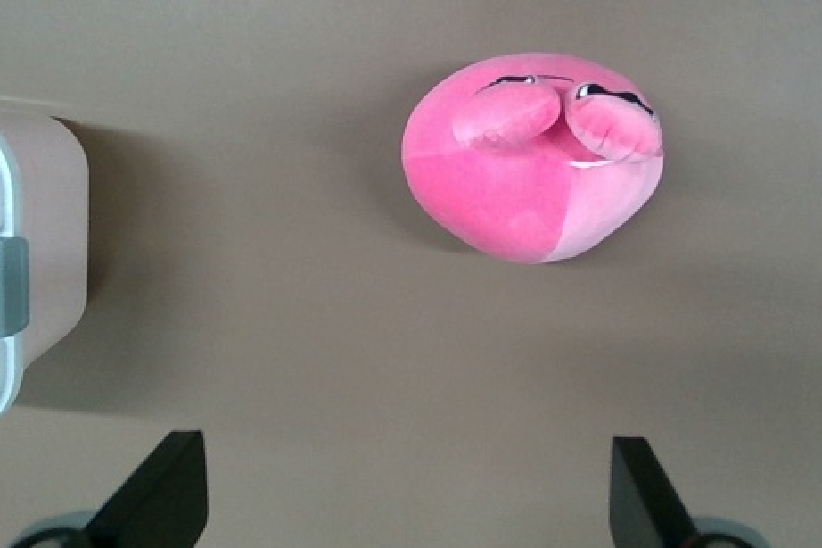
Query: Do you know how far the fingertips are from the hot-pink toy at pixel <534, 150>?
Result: The hot-pink toy at pixel <534, 150> is 27 cm away.
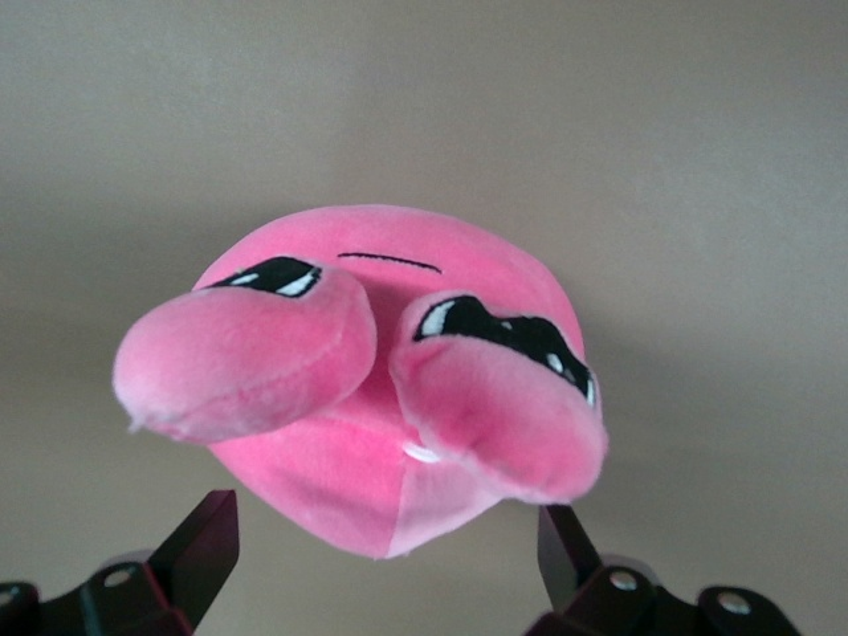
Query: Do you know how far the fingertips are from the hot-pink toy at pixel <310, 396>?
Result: The hot-pink toy at pixel <310, 396> is 7 cm away.
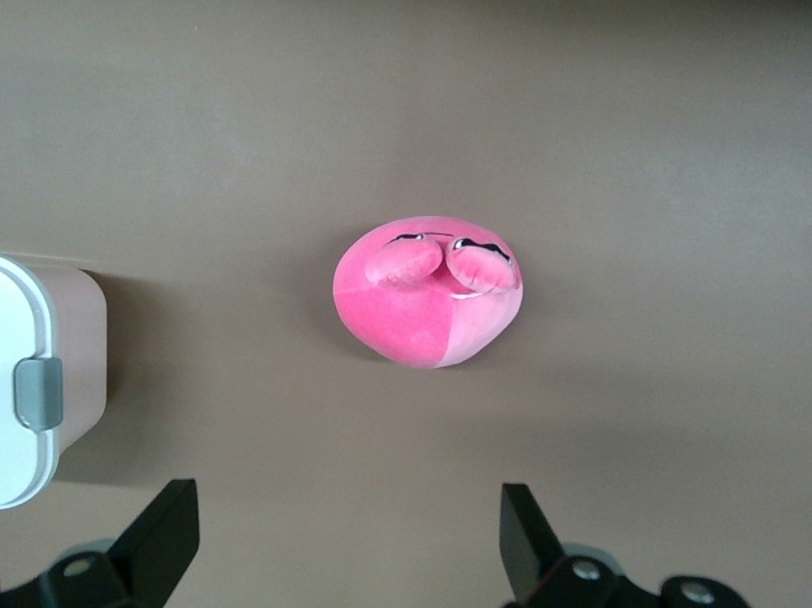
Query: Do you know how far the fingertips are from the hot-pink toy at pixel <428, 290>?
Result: The hot-pink toy at pixel <428, 290> is 27 cm away.
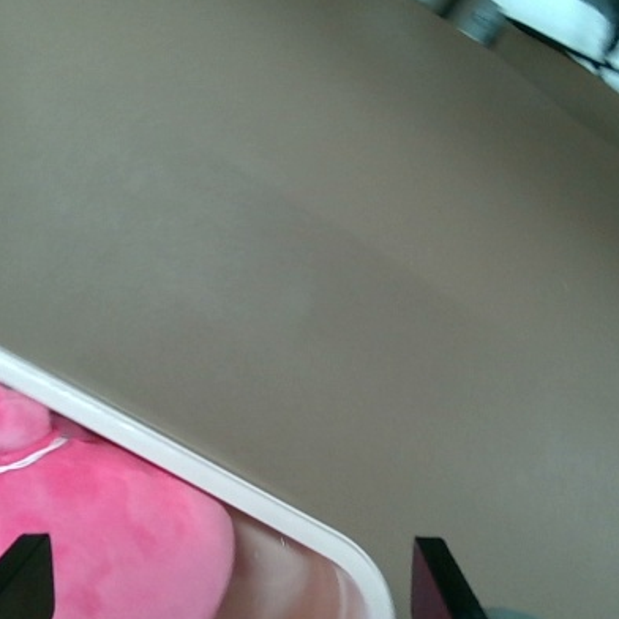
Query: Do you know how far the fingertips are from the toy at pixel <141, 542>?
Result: The toy at pixel <141, 542> is 19 cm away.
